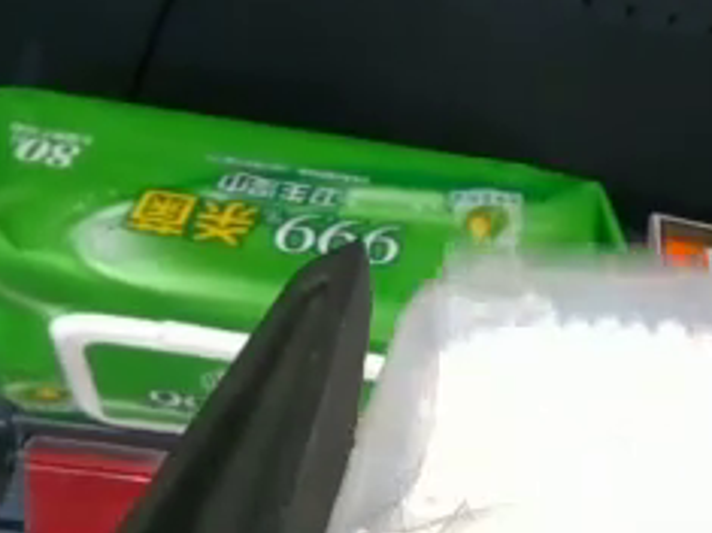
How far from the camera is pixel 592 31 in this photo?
1.756 feet

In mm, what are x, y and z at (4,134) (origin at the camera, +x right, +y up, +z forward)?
(-97, 37, 300)

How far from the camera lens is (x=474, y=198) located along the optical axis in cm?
30.6

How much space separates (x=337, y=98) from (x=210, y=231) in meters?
0.208

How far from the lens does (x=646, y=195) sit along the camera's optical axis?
466mm

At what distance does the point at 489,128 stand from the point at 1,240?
26.5cm

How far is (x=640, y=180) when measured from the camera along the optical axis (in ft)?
1.547

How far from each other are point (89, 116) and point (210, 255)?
0.204 feet

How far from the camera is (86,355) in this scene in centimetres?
29.7

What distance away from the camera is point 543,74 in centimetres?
51.0

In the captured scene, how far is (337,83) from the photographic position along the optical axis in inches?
19.24

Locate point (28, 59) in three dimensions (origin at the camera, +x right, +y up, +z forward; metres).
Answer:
(-0.142, 0.091, 0.472)

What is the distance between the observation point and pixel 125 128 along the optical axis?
0.309m

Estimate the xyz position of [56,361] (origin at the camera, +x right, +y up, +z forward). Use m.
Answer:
(-0.088, -0.029, 0.312)

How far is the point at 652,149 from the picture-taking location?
487 mm
